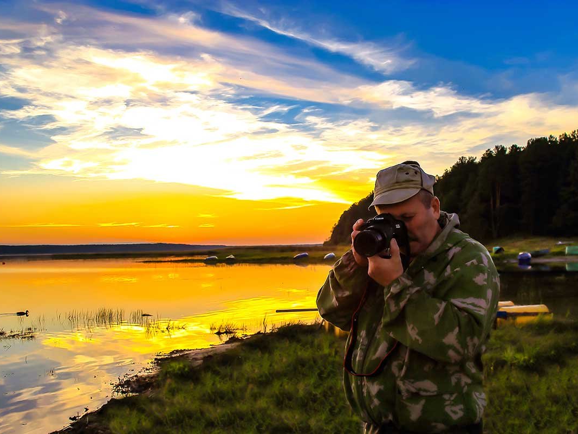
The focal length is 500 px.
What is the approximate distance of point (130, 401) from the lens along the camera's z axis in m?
8.45

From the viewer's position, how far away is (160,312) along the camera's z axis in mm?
23339

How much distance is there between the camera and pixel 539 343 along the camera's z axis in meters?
9.82

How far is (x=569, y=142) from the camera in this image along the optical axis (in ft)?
223

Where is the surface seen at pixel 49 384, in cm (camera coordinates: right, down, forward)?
(-553, 386, 1134)

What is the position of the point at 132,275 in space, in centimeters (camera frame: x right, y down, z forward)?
(-1678, 625, 5296)

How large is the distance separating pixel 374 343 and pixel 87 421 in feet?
22.7

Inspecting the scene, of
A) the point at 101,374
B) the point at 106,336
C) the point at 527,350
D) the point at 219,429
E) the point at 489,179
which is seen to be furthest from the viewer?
the point at 489,179

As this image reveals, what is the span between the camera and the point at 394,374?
2.47 m

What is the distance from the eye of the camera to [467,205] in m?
72.1

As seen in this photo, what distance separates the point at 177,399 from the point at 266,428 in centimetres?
203

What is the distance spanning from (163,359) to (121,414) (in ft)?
15.4

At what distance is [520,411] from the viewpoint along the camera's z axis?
6768 mm

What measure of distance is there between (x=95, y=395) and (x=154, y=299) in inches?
756

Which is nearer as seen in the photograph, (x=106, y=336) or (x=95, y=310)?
(x=106, y=336)

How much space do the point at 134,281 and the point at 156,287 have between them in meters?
7.91

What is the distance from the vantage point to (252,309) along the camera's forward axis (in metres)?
22.3

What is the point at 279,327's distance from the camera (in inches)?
530

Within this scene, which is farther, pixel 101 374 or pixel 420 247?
pixel 101 374

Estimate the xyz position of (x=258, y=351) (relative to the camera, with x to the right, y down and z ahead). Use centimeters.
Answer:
(-66, 294, 1086)

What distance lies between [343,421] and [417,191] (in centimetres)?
512

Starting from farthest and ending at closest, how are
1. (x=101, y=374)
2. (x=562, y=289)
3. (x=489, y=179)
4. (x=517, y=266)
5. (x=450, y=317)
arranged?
(x=489, y=179), (x=517, y=266), (x=562, y=289), (x=101, y=374), (x=450, y=317)

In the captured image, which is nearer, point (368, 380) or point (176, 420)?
point (368, 380)
